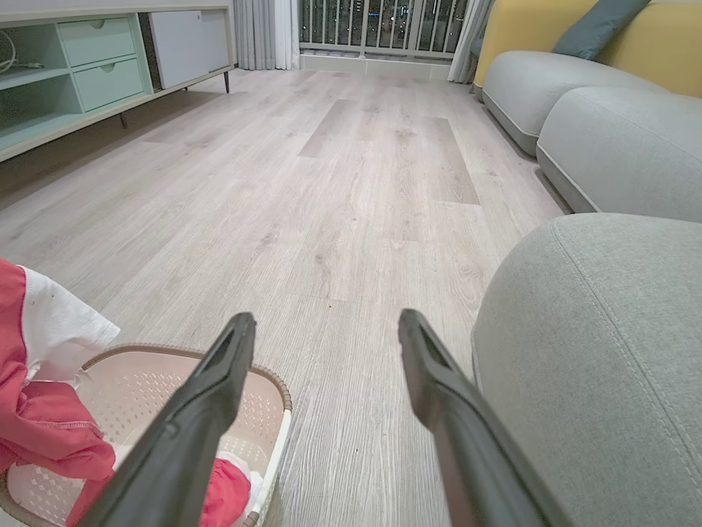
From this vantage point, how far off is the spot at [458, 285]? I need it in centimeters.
93.5

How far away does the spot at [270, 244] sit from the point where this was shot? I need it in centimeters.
102.1

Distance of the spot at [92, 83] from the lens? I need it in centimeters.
130.1

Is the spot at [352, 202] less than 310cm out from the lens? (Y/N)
Y.

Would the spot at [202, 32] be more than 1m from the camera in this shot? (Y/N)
Y.

